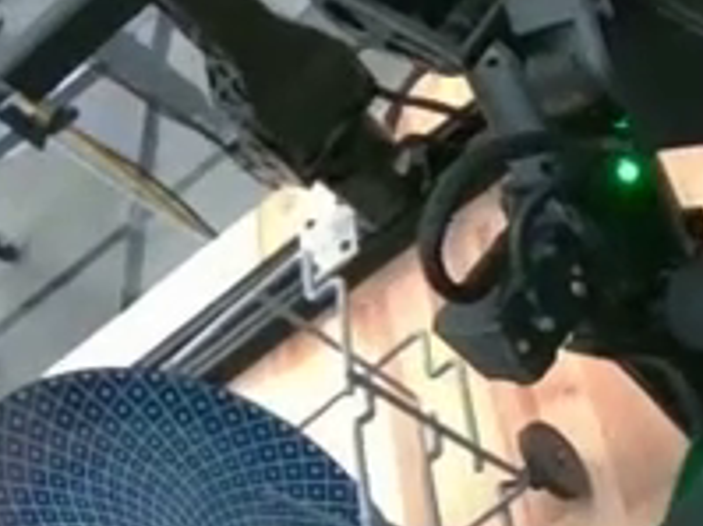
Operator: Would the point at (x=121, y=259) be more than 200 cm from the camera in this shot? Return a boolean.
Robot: True
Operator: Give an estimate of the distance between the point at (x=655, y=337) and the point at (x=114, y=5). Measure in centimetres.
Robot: Approx. 88.5 cm.
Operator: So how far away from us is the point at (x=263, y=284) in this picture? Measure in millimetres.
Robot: Approx. 881 mm.
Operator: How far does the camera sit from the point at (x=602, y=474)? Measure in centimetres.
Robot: Approx. 56.3 cm.
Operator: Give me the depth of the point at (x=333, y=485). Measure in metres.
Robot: Approx. 0.563 m.
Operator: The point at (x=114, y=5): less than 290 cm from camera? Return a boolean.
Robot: True
